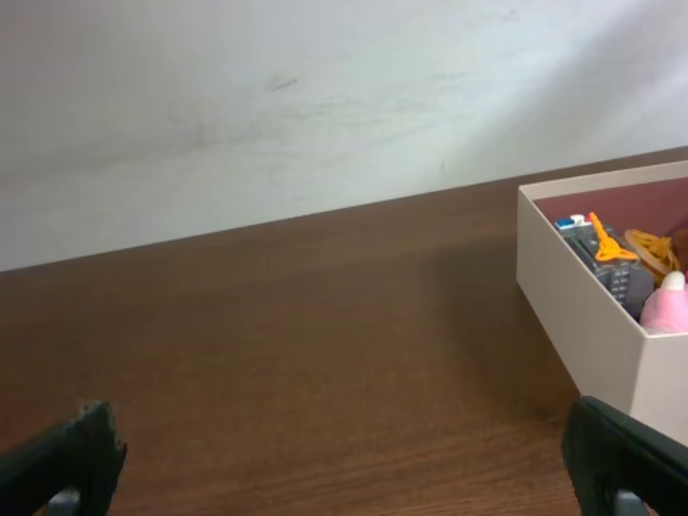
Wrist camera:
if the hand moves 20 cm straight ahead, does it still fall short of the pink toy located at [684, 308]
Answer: No.
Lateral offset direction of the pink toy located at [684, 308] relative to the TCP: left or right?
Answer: Right.
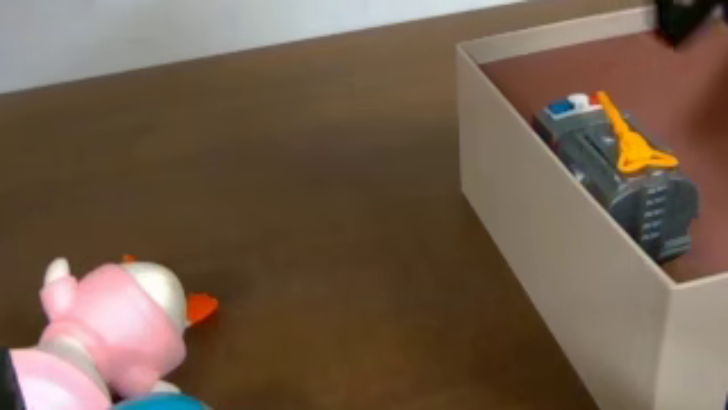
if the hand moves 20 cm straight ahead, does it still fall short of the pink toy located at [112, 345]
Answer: No.
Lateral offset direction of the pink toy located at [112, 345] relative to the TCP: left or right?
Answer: Left.
